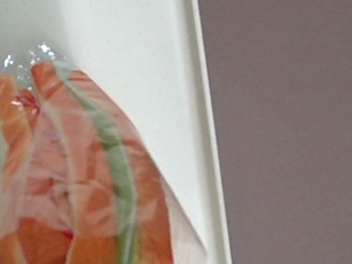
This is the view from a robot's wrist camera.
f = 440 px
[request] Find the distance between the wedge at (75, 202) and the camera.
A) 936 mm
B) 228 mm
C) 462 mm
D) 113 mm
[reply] D)
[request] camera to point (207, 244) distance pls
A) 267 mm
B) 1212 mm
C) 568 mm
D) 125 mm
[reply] A)
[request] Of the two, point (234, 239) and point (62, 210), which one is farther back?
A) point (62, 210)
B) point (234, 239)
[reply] B)
